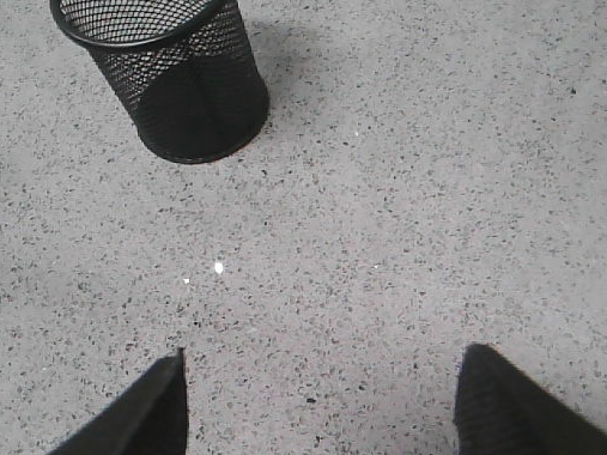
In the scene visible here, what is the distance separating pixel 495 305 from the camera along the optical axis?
0.917ft

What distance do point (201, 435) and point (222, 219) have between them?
0.371 ft

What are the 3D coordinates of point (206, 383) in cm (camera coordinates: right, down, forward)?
(-4.6, 7.5, 28.1)

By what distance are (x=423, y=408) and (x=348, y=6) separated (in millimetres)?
262

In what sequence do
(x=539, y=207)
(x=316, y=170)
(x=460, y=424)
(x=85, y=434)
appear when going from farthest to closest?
(x=316, y=170) > (x=539, y=207) > (x=460, y=424) > (x=85, y=434)

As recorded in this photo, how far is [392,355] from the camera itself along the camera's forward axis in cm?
27.5

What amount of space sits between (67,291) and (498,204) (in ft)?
0.759

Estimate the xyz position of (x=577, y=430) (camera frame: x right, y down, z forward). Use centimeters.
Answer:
(3.8, 2.8, 7.9)

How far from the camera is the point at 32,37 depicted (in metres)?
0.414

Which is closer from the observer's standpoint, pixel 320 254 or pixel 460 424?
pixel 460 424

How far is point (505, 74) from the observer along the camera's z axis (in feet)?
1.132

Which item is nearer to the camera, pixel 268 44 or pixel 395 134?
pixel 395 134

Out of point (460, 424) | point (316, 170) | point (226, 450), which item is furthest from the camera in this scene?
point (316, 170)

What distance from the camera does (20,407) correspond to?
28.8 cm

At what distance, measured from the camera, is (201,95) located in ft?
0.991

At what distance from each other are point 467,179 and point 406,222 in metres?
0.042

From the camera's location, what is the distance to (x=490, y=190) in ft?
1.016

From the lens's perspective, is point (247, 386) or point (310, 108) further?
point (310, 108)

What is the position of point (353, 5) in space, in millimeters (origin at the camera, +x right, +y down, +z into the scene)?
(33, -146, 389)

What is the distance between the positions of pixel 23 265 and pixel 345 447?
0.653 feet

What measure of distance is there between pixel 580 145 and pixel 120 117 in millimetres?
269

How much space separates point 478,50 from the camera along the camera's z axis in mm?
356

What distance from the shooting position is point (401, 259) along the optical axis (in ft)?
0.979
